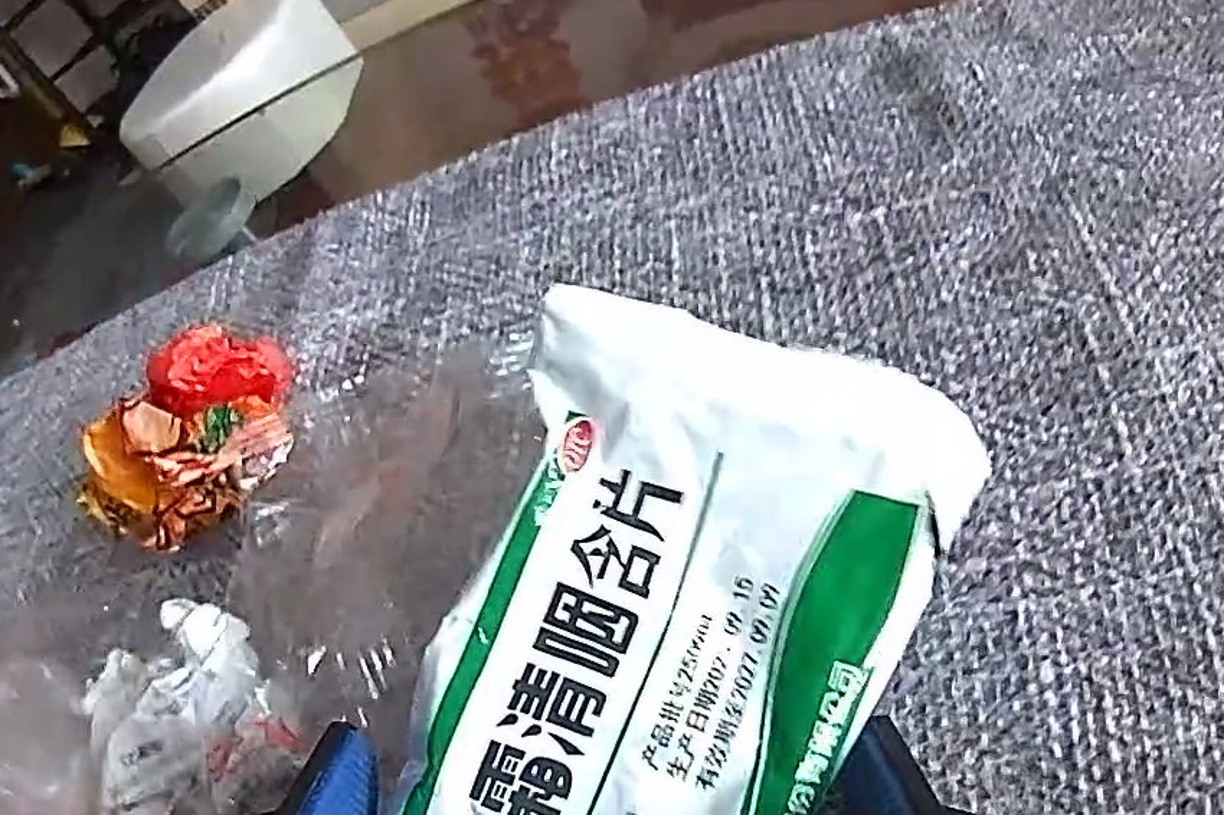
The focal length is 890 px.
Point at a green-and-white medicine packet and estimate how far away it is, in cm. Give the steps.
Position in the image: (648, 723)
Endpoints: (425, 669), (820, 805)
Apparent size = √((820 - 425)² + (805 - 669)²) = 418 px
Physical size ≈ 5.4 cm
Distance = focal length · physical size / apparent size = 890 · 5.4 / 418 = 11.5 cm
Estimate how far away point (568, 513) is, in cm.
11.6
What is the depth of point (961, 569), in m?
0.130
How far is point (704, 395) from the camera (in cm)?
11.8
